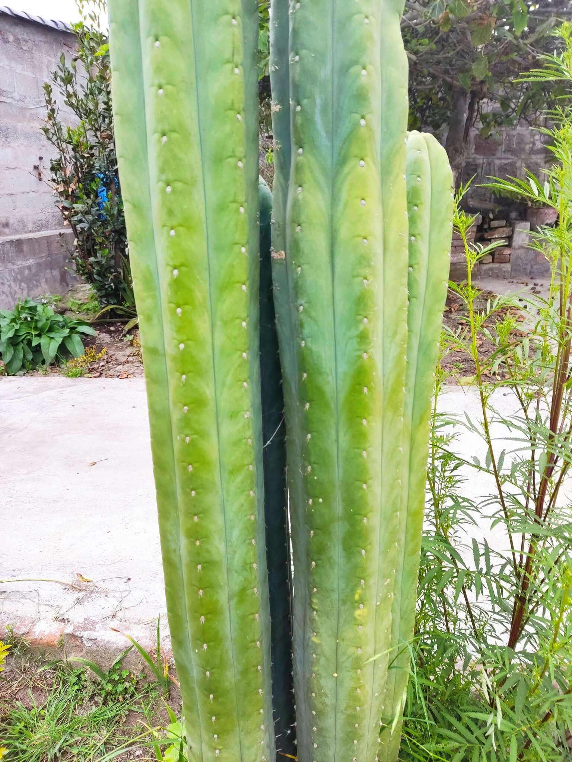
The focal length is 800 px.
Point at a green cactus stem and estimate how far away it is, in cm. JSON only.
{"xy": [420, 392], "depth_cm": 100.7}
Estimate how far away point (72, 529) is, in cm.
148.4
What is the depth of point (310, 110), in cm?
92.4
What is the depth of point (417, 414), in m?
1.006
